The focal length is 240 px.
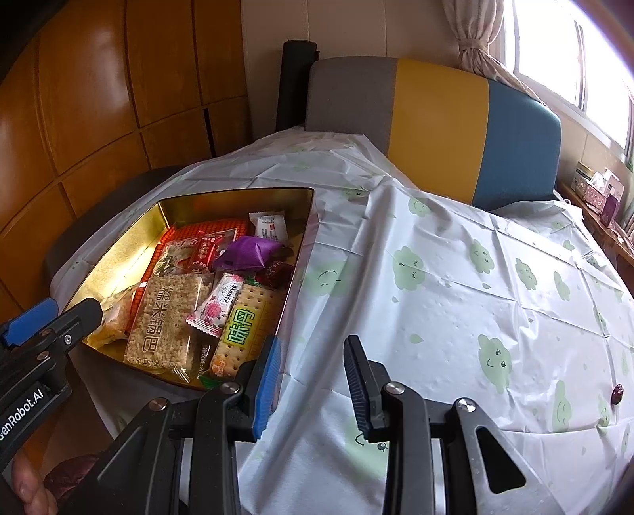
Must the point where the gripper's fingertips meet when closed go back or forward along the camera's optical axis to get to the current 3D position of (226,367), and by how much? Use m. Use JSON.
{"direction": "forward", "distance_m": 0.034}

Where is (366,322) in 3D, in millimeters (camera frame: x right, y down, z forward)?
(51, 42, 217)

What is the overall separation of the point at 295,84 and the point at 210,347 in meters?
1.189

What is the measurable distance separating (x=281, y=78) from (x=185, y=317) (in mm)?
1240

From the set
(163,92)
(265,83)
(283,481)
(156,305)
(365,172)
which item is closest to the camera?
(283,481)

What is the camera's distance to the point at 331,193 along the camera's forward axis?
1.345ft

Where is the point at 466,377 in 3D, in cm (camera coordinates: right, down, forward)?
(14.2, 9.2, 17.5)

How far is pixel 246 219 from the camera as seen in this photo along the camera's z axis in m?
0.348

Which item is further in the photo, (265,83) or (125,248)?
(265,83)

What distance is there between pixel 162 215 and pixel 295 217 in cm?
24.0

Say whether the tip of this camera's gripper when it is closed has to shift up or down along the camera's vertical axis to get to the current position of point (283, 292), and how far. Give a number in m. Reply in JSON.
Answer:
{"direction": "up", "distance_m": 0.022}

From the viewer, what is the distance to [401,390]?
0.232 feet

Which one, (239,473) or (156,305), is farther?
(156,305)

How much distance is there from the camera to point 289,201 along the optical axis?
0.332m

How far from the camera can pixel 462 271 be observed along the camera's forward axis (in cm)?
27.0

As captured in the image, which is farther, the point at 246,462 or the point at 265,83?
the point at 265,83

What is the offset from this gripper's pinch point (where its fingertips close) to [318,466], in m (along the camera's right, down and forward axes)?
(0.004, 0.099, 0.005)

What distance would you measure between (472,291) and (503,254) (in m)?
0.131

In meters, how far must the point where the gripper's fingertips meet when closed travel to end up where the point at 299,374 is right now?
0.077

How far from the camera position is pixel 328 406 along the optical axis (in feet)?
0.547

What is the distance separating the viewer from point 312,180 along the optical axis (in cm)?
45.3

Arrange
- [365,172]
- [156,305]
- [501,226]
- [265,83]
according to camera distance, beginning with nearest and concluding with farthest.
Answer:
[156,305]
[501,226]
[365,172]
[265,83]

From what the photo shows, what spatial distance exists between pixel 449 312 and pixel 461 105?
88.2 cm

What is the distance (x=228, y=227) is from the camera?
0.331 meters

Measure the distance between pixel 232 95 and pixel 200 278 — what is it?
53.28 inches

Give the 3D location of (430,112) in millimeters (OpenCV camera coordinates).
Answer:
(449, -621, 684)

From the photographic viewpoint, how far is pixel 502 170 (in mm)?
658
